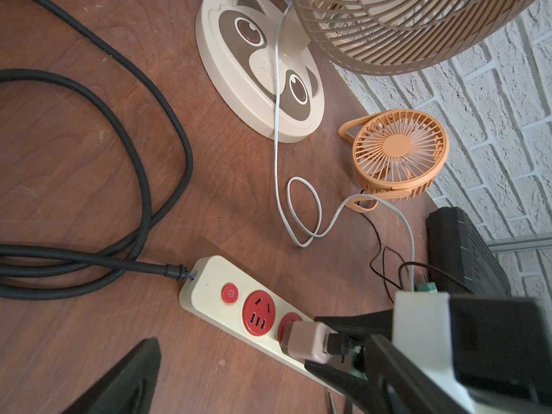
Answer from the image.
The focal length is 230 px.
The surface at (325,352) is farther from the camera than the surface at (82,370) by 4.9 centimetres.
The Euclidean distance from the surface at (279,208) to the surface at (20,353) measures 23.4 centimetres.
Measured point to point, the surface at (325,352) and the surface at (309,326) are 2.2 centimetres apart.
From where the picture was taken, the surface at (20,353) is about 12.6 centimetres away.
